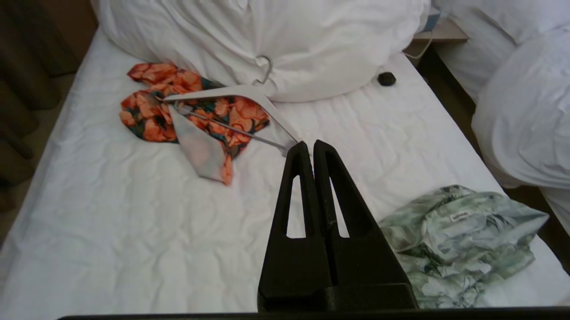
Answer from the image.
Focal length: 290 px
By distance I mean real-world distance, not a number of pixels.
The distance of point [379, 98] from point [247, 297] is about 733mm.
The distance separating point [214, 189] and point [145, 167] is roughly 186mm.
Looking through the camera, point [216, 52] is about 816mm away.
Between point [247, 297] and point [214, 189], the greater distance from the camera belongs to point [214, 189].
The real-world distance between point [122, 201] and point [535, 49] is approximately 1521mm.
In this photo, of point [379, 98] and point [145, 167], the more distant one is point [379, 98].
